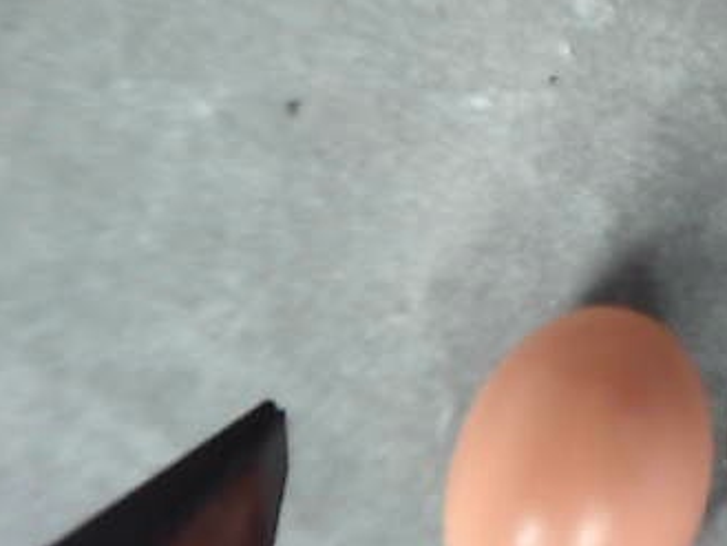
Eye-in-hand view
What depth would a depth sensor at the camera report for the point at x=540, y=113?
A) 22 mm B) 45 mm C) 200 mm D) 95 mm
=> C)
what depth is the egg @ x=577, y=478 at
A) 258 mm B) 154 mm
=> B)
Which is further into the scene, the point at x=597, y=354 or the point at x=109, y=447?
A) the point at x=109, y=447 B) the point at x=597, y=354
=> A)
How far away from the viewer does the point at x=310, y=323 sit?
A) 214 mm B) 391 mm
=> A)
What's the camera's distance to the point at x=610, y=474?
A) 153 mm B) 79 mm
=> A)
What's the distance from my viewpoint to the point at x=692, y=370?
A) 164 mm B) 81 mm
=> A)
